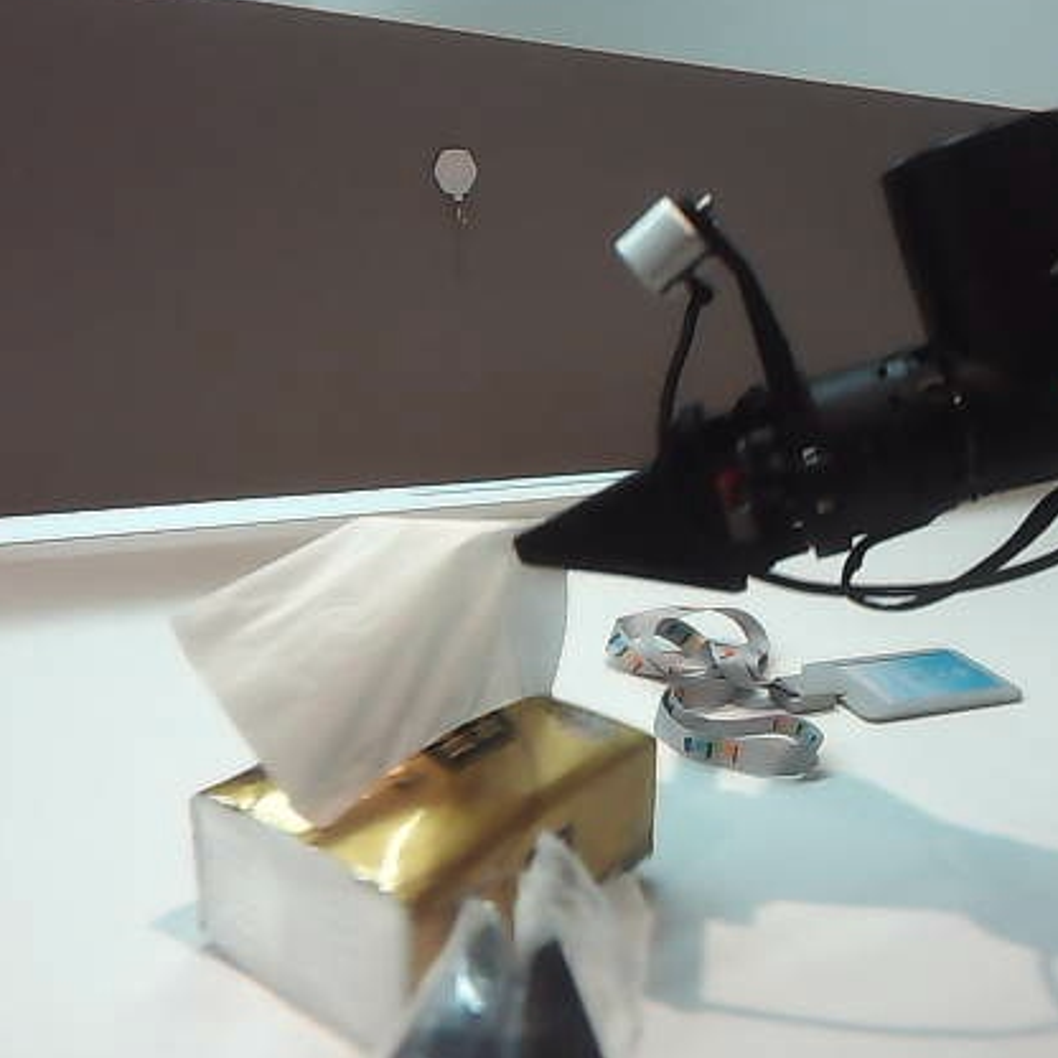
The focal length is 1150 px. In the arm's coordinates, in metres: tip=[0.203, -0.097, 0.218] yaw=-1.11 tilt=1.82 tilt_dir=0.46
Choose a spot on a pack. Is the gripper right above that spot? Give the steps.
Pack: at (428, 840)
Where the gripper would land: below the image
Gap right in the image ~ -0.045 m
Gap up in the image ~ 0.228 m
Image right, in the arm's axes = (cos(yaw), sin(yaw)) = (cos(-1.11), sin(-1.11)) = (0.445, -0.896)
Image up, in the arm's axes = (-sin(yaw), cos(yaw)) = (0.896, 0.445)
Move = gap right * image right + gap up * image up = -0.045 * (0.445, -0.896) + 0.228 * (0.896, 0.445) = (0.184, 0.142) m
Goal = tip + move = (0.203, -0.097) + (0.184, 0.142) = (0.387, 0.045) m
Distance to move = sqrt(0.184**2 + 0.142**2) = 0.232 m
Lined up (within 0.02 m)? 0.232 >= 0.02, so no
